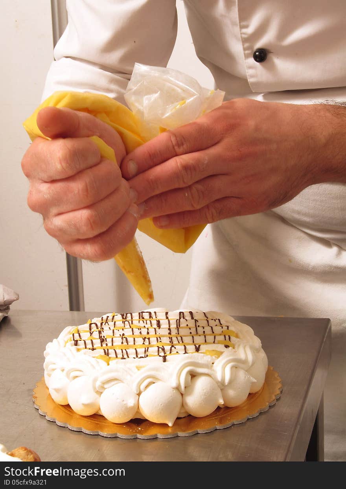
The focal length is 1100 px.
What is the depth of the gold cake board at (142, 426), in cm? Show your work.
Opposite edges: (33, 404), (281, 392)
True size ≈ 21.9 cm
Apparent size = √((281 - 33)² + (404 - 392)²) = 248 px
Depth = focal length × true size / apparent size = 1100 × 21.9 / 248 = 97.1 cm
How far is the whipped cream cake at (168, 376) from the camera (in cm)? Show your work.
Opposite edges: (43, 367), (267, 367)
True size ≈ 20.2 cm
Apparent size = 267 - 43 = 224 px
Depth = focal length × true size / apparent size = 1100 × 20.2 / 224 = 99.2 cm
